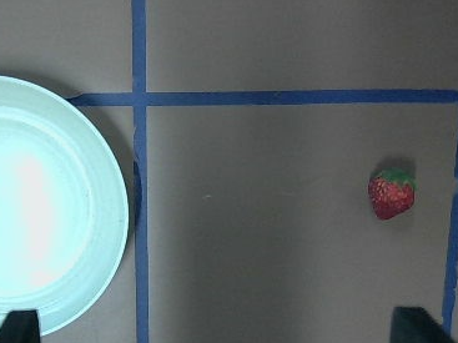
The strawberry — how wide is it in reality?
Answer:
1.3 in.
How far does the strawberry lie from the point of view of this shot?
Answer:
16.0 in.
